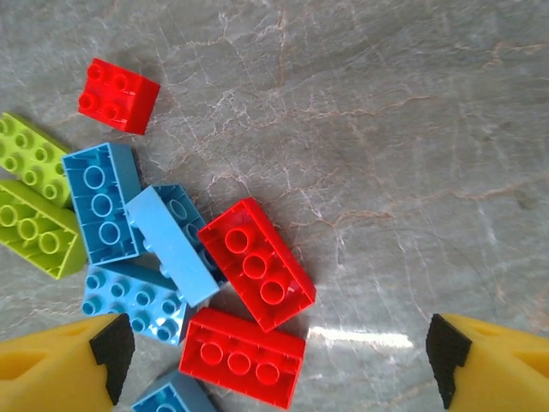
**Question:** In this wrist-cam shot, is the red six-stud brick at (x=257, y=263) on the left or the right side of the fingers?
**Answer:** left

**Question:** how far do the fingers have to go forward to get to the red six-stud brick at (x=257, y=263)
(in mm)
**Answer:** 78

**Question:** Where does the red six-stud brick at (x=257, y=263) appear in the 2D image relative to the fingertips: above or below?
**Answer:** above

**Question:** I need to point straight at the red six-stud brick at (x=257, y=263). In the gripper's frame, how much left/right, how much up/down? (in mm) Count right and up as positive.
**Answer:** [-11, -35]

